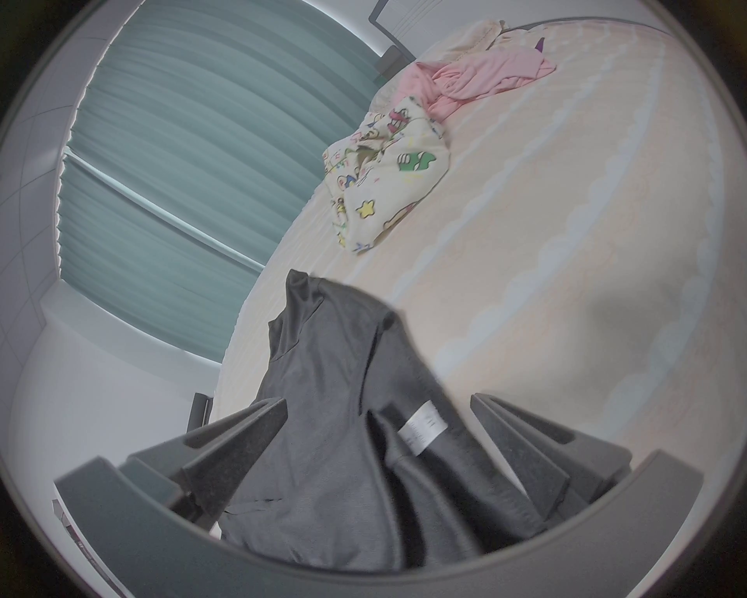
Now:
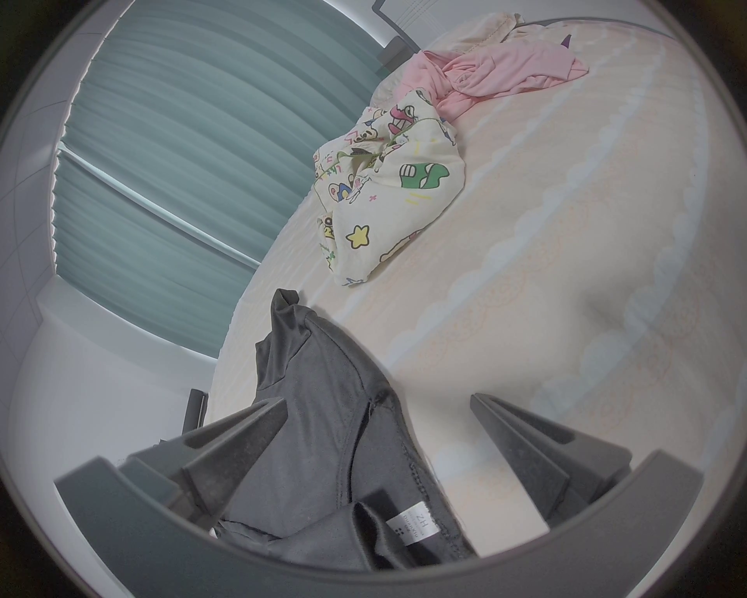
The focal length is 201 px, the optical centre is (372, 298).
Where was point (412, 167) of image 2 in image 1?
[407, 156]
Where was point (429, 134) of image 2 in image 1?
[420, 130]
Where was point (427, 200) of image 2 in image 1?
[420, 178]
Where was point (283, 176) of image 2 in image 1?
[286, 181]
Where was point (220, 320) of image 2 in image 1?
[223, 324]
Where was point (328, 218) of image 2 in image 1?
[340, 198]
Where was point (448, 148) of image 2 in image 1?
[435, 140]
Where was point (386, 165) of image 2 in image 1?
[386, 156]
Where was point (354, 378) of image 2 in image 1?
[364, 315]
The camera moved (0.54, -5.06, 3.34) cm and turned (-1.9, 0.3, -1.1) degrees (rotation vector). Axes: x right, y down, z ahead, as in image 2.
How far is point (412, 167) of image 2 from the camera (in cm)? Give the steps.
Same point in image 1: (407, 156)
Lens distortion: too large to triangulate
Depth by eye ≈ 16.5 cm
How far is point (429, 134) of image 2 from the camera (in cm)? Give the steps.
Same point in image 1: (420, 130)
Lens distortion: too large to triangulate
Depth by eye ≈ 15.6 cm
